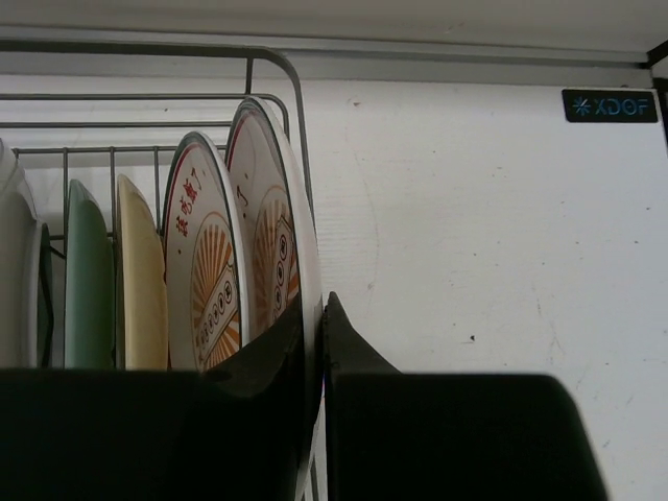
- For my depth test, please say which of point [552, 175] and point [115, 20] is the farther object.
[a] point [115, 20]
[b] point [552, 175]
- b
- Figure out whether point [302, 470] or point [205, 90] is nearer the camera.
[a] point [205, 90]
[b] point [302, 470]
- b
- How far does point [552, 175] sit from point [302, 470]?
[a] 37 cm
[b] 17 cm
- a
